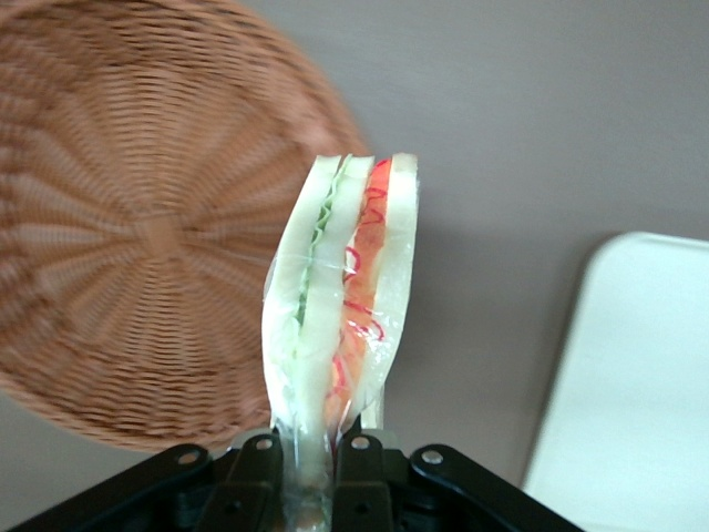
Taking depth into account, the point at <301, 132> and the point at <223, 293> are 12.6 cm apart.
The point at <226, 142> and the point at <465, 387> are 25.2 cm apart.
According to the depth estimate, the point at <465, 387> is 33.7 cm from the camera.
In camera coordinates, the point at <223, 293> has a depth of 30.9 cm.
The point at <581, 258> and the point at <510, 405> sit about 12.6 cm from each other.
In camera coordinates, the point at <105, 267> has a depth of 30.6 cm.
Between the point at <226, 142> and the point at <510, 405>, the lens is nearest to the point at <226, 142>.
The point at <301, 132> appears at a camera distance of 26.9 cm.
